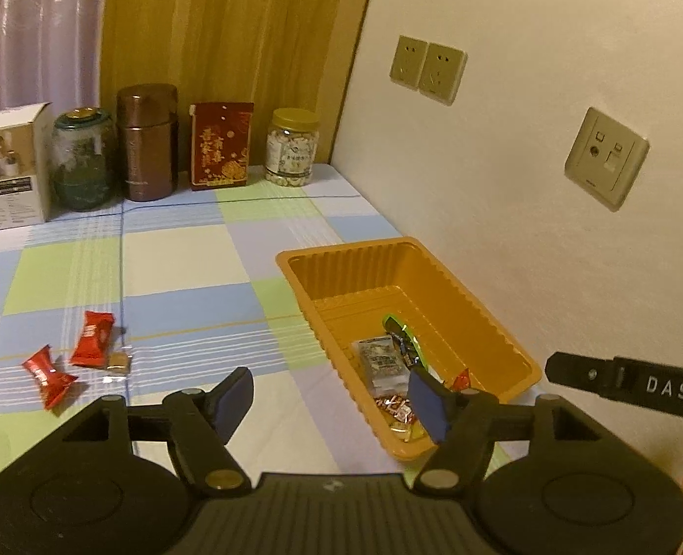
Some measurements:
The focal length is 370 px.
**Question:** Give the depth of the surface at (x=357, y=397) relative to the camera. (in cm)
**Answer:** 29.3 cm.

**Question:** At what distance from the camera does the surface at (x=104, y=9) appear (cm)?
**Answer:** 39.1 cm.

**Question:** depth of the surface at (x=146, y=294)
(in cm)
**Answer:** 41.2 cm.

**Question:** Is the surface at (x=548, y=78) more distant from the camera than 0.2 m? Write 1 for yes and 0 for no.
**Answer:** 1

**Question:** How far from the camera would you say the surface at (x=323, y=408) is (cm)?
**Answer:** 34.7 cm.

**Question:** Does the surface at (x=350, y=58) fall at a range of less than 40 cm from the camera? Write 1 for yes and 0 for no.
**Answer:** 0

